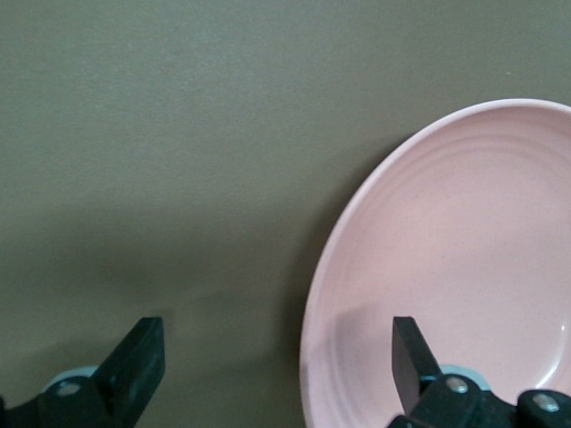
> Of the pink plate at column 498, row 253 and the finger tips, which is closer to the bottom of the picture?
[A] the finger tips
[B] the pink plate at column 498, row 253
A
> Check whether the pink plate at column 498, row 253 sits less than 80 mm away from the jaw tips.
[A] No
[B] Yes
A
